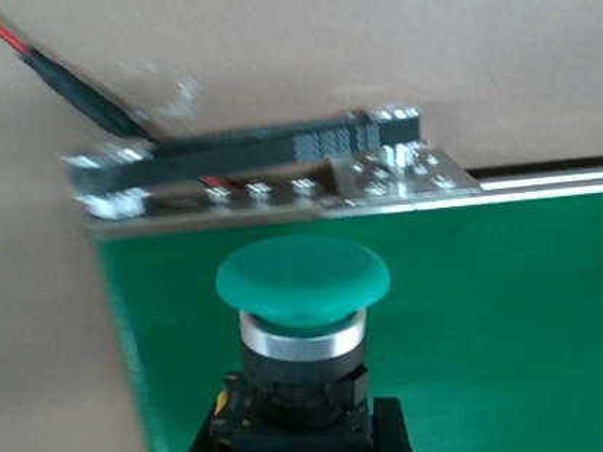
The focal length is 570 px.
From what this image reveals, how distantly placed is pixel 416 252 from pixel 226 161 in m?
0.073

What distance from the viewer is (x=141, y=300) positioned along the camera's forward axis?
203mm

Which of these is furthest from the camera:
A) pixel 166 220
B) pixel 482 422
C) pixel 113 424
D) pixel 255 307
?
pixel 113 424

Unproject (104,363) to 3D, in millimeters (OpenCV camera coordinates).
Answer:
(-97, 68, 289)

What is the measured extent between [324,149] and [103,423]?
0.196 metres

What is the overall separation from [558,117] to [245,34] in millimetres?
144

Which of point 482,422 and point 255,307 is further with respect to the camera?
point 482,422

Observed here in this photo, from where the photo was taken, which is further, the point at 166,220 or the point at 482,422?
the point at 482,422

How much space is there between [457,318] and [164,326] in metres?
0.106

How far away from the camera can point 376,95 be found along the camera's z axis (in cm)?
24.4

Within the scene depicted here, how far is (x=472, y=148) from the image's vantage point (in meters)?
0.254

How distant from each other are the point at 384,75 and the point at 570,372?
5.62 inches

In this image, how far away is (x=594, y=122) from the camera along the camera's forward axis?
251mm

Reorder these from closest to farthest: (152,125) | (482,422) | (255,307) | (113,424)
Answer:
(255,307) < (482,422) < (152,125) < (113,424)

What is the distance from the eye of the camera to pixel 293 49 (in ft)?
0.777

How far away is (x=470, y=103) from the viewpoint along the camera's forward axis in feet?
0.809

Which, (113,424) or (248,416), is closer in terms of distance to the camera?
(248,416)

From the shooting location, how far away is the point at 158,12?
0.756 feet

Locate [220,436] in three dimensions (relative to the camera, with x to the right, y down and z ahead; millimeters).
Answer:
(-19, 50, 137)

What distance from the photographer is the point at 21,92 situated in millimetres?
241

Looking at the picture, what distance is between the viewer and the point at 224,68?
0.239m

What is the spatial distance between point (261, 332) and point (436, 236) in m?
0.092

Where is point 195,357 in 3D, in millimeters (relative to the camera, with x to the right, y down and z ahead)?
(-38, 48, 211)
